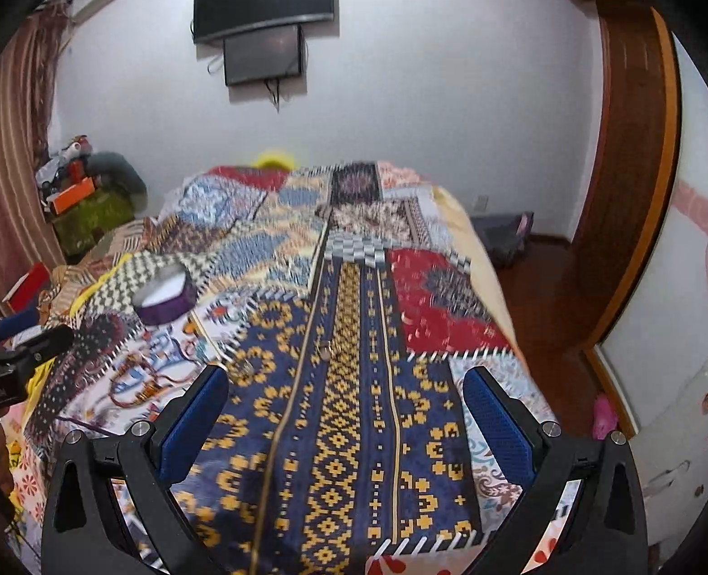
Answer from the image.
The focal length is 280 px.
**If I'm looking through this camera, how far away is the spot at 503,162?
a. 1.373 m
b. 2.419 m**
a. 1.373 m

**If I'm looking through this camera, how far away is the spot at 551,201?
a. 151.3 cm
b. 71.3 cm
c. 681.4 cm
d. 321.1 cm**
a. 151.3 cm

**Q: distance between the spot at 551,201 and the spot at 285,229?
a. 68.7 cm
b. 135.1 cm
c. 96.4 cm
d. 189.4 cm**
d. 189.4 cm

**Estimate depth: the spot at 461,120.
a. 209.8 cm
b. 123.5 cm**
b. 123.5 cm

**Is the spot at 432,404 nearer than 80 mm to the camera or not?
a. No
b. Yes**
a. No

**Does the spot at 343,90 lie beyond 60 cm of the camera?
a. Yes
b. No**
a. Yes

